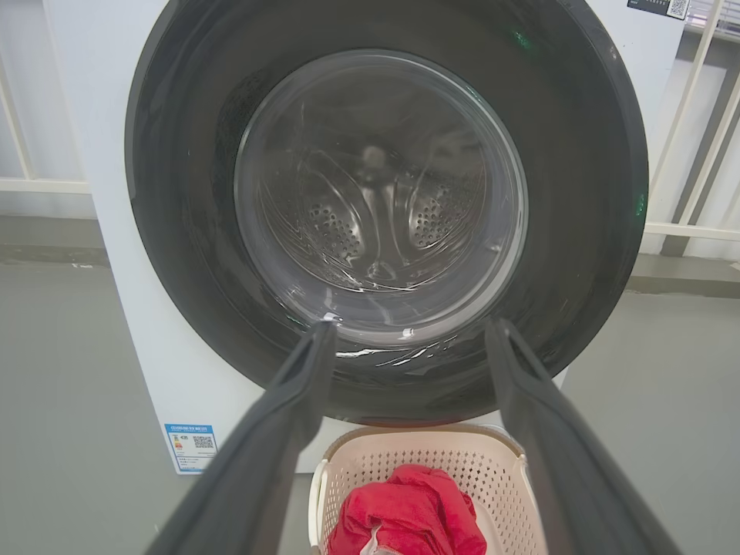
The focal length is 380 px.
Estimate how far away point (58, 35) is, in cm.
31.9
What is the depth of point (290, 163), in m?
0.426
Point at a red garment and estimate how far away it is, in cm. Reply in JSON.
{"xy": [422, 513], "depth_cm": 47.7}
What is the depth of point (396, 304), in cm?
51.1
